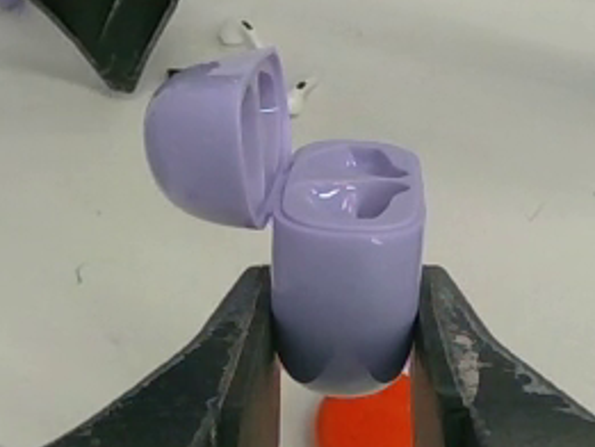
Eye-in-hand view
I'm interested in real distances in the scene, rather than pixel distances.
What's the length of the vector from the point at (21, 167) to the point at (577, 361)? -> roughly 270 mm
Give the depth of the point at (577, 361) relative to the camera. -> roughly 370 mm
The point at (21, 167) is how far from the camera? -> roughly 431 mm
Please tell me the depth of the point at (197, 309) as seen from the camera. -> roughly 385 mm
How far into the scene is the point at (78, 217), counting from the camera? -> roughly 413 mm
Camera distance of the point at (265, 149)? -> roughly 130 mm
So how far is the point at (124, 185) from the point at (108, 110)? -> roughly 52 mm
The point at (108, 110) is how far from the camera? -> roughly 455 mm
